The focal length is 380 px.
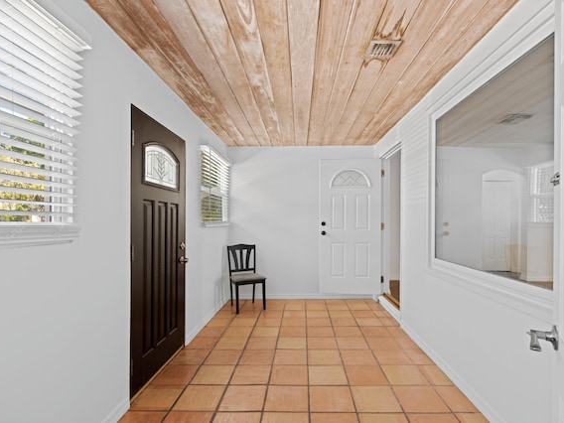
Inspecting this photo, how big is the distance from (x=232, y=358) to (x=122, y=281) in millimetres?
1350

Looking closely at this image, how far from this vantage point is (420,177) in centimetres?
352

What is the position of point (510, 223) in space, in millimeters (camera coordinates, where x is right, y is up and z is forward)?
(1264, -69, 2061)

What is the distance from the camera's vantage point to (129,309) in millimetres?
2461

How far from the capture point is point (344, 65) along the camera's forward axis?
8.77ft

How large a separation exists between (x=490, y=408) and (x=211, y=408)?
170 cm

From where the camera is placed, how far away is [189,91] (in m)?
3.28

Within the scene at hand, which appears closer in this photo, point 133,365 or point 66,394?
point 66,394

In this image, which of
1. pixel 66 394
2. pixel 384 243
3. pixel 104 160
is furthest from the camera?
pixel 384 243

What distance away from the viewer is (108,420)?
2.18 metres

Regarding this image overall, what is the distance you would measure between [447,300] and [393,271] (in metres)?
4.23

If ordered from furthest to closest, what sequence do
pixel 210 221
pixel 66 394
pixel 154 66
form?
pixel 210 221 > pixel 154 66 > pixel 66 394

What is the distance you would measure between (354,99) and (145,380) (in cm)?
287

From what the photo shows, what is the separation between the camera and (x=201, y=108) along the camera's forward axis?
3.79 metres

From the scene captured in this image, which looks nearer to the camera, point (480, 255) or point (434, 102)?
point (480, 255)

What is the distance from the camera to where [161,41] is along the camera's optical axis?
7.65ft

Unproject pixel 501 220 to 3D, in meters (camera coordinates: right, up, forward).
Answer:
(1.27, -0.05, 2.16)

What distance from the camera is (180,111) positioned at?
3.52 m

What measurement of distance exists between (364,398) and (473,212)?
56.9 inches

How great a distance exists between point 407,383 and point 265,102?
2.65 meters

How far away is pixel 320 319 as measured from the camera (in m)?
4.54

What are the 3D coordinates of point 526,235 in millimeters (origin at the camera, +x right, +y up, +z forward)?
(1252, -124, 1907)

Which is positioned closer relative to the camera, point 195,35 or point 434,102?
point 195,35
